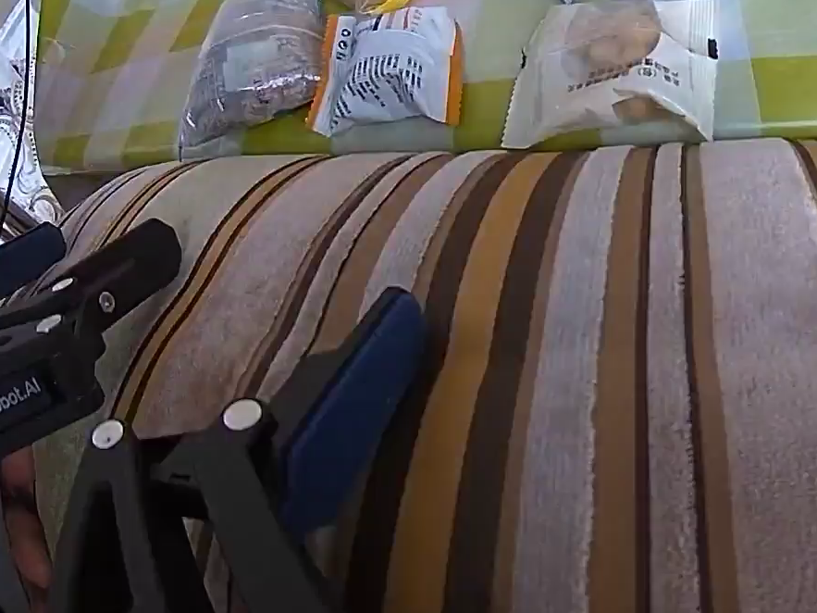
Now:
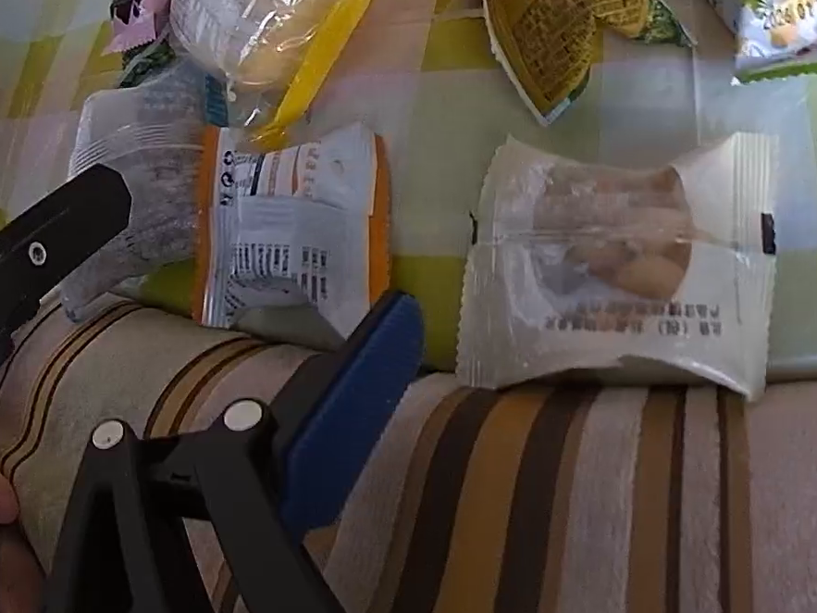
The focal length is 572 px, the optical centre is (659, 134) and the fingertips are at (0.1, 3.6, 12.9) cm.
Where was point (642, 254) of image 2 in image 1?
[630, 45]
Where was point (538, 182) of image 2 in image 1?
[567, 19]
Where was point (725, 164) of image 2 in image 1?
[684, 10]
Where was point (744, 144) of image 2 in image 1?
[695, 4]
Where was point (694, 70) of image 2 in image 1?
out of view
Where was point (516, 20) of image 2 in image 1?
out of view
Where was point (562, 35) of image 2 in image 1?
out of view
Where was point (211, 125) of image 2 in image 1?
[328, 20]
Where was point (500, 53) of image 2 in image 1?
out of view
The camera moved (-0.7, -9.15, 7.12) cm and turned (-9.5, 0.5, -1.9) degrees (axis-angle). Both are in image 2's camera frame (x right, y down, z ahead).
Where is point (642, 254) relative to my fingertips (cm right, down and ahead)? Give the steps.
In image 1: (630, 45)
Lens distortion: small
Without the rotation = (630, 45) rotated by (9.5, -0.5, 1.9) degrees = (628, -57)
Parallax in y = -57 − 254 = -311 px
Pixels from centre = -57 − 134 = -191 px
Depth = (focal length × move down − pixels from centre × move ahead) ÷ parallax = (572 × (-9.15) − (-191) × 7.12) ÷ (-311) = (-5233.8 − (-1359.92)) ÷ (-311) = -3873.88 ÷ (-311) = 12.5 cm
Right of the camera = (x − centre x) × depth ÷ focal length = (642 − 659) × 12.5 ÷ 572 = -0.4 cm
Down from the camera = (y − centre y) × depth ÷ focal length = (254 − 134) × 12.5 ÷ 572 = 2.6 cm
From the fingertips = (right, down, depth) − fingertips = (-0.4, 2.6, 12.5) − (0.1, 3.6, 12.9) = (-0.5, -1.0, -0.4) cm
Between the fingers? maybe
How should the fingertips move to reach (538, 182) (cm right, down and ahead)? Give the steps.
In image 1: (567, 19)
Lens distortion: small
Without the rotation = (567, 19) rotated by (9.5, -0.5, 1.9) degrees = (563, -88)
Parallax in y = -88 − 182 = -270 px
Pixels from centre = -88 − 134 = -222 px
Depth = (focal length × move down − pixels from centre × move ahead) ÷ parallax = (572 × (-9.15) − (-222) × 7.12) ÷ (-270) = (-5233.8 − (-1580.64)) ÷ (-270) = -3653.16 ÷ (-270) = 13.5 cm
Right of the camera = (x − centre x) × depth ÷ focal length = (538 − 659) × 13.5 ÷ 572 = -2.9 cm
Down from the camera = (y − centre y) × depth ÷ focal length = (182 − 134) × 13.5 ÷ 572 = 1.1 cm
From the fingertips = (right, down, depth) − fingertips = (-2.9, 1.1, 13.5) − (0.1, 3.6, 12.9) = (-3.0, -2.5, 0.6) cm
Between the fingers? no
